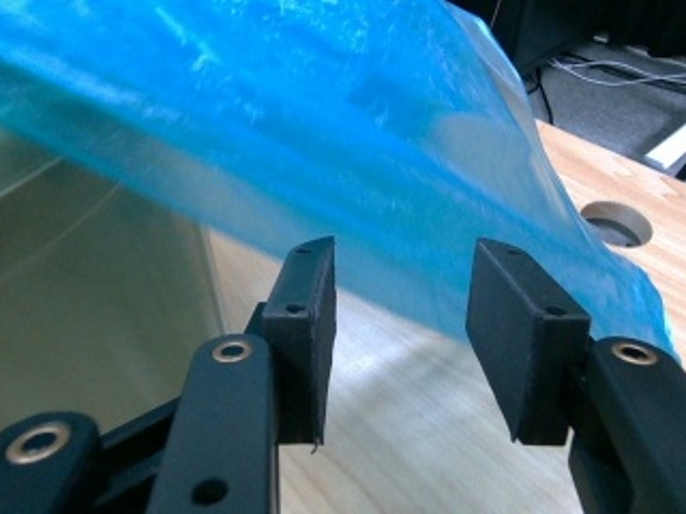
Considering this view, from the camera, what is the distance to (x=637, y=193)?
0.357 m

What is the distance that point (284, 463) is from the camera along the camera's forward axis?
230 mm

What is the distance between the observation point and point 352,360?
26.7cm

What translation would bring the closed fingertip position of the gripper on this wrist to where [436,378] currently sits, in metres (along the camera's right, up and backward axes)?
(0.040, -0.061, -0.146)

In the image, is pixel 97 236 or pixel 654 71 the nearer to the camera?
pixel 97 236

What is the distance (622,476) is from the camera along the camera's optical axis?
6.1 cm

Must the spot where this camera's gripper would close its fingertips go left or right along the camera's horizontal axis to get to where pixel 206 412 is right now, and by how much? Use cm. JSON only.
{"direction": "left", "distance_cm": 2.9}

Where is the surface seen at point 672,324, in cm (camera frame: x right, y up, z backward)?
(19.9, -4.1, -27.4)

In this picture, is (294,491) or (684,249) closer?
(294,491)

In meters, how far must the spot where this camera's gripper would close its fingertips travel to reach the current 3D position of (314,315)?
0.041

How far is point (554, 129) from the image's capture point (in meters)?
0.421

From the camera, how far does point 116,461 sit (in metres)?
0.062

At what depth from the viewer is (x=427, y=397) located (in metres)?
0.250

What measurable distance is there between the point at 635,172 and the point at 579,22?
1676 millimetres

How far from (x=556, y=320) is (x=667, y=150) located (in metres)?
1.613

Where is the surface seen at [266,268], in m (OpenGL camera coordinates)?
(-0.051, -0.008, -0.318)

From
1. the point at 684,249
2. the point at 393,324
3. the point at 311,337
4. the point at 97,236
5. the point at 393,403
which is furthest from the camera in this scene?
the point at 684,249

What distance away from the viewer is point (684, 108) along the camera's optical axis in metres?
1.565

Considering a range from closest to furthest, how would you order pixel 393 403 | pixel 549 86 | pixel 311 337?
pixel 311 337, pixel 393 403, pixel 549 86

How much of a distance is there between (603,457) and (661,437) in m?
0.015

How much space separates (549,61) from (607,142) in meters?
0.489

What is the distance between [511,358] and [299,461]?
0.179m

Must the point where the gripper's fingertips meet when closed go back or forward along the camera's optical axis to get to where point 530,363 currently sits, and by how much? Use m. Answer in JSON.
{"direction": "back", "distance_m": 0.039}

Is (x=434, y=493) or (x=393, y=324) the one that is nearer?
(x=434, y=493)

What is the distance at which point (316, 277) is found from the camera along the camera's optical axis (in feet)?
0.281

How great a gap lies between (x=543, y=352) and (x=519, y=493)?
18.1 cm

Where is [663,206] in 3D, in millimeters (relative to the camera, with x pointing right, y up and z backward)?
(244, 38, -345)
